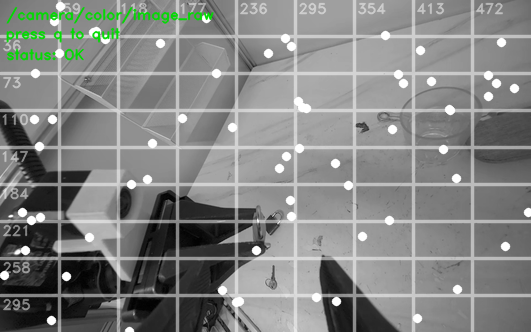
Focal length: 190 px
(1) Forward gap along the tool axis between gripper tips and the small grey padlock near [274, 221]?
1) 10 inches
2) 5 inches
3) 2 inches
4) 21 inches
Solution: 1)
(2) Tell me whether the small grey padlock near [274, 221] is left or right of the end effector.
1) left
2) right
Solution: 2)
